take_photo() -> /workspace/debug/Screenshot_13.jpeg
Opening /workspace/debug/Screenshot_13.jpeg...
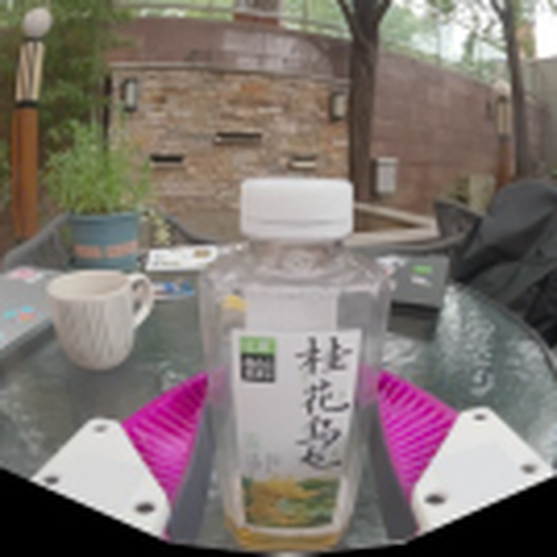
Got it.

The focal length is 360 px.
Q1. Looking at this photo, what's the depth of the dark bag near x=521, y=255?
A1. 0.63 m

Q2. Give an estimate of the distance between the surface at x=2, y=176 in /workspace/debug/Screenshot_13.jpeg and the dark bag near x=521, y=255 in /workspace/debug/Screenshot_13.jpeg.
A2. 2.94 m

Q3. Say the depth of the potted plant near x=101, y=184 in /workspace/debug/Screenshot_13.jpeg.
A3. 0.57 m

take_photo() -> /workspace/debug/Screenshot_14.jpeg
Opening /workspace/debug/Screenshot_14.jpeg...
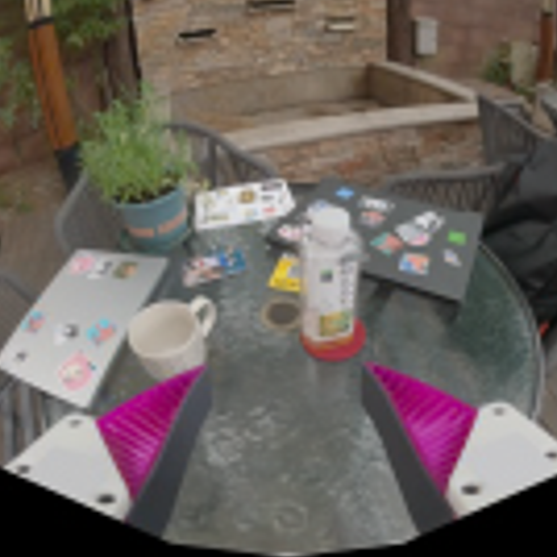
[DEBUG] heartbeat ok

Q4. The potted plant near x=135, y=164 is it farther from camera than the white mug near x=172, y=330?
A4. yes

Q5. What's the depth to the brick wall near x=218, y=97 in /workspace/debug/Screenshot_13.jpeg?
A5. 3.09 m

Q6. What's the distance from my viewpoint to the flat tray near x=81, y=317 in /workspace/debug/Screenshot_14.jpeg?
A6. 0.53 m

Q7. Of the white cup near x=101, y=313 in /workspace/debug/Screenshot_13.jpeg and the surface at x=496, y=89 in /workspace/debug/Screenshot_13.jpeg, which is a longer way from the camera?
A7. the surface at x=496, y=89 in /workspace/debug/Screenshot_13.jpeg

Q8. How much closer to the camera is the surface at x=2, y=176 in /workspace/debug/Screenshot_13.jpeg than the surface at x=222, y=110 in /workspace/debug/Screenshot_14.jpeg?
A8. 1.12 m

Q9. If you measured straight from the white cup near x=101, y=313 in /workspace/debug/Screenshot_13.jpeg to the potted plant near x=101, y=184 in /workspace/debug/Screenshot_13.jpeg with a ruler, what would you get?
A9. 0.36 m

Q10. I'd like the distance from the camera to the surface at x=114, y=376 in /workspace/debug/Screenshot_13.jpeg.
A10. 0.32 m

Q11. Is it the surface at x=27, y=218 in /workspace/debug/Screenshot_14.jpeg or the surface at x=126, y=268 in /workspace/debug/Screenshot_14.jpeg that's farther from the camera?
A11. the surface at x=27, y=218 in /workspace/debug/Screenshot_14.jpeg

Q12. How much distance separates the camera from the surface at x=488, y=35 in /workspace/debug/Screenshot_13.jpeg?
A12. 3.96 m

